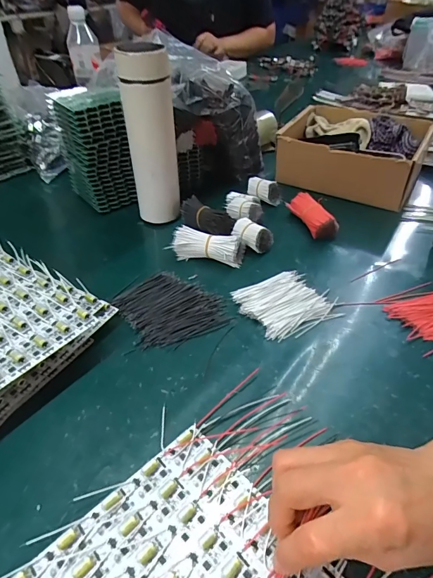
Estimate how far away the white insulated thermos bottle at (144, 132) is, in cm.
48.7
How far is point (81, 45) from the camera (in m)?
0.74
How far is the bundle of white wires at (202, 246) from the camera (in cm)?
49.2
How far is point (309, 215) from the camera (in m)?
0.53
